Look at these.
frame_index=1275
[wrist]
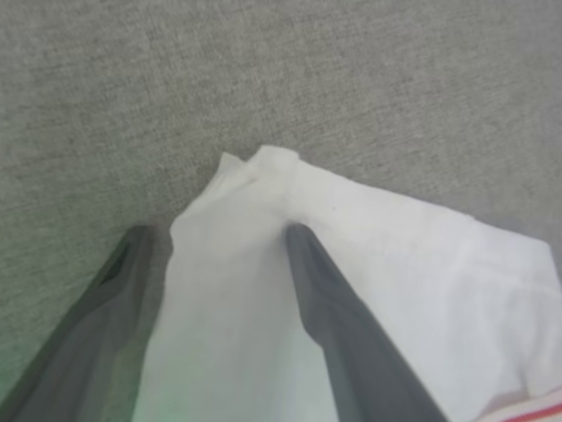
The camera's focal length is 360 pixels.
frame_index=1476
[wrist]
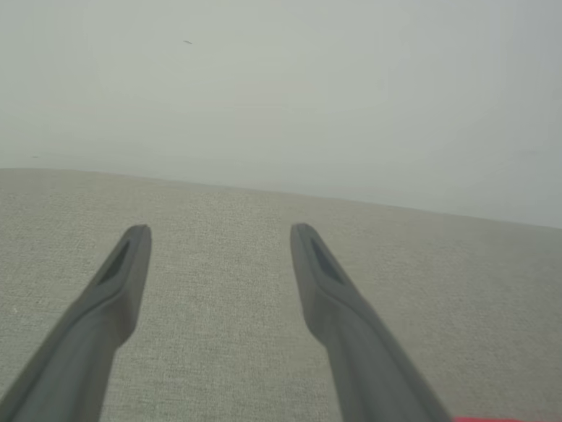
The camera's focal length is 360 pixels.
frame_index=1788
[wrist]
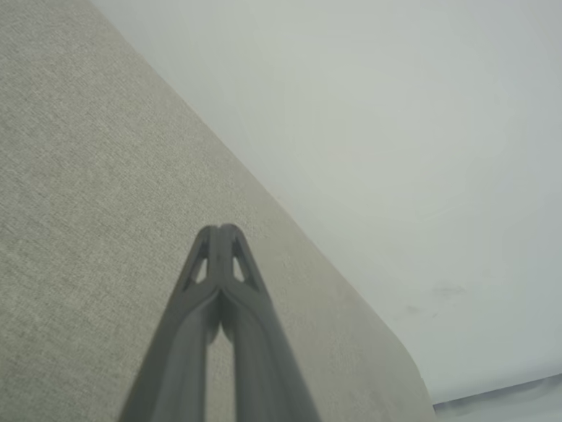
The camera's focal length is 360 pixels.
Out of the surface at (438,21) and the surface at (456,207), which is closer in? The surface at (438,21).
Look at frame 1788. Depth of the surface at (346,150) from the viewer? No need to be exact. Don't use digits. Sixty-seven centimetres.
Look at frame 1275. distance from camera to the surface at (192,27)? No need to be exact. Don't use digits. Eight centimetres.
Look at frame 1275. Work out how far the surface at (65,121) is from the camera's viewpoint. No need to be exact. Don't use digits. Seven centimetres.
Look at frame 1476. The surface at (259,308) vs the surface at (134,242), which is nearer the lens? The surface at (134,242).
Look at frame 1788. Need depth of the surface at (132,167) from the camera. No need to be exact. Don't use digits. Twenty-seven centimetres.
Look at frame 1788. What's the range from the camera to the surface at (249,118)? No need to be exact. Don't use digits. Sixty-three centimetres.
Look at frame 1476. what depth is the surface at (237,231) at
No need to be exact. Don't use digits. Thirty-nine centimetres.
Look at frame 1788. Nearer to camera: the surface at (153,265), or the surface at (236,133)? The surface at (153,265).
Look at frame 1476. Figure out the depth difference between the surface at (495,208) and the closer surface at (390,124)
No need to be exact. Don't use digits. Twelve centimetres.
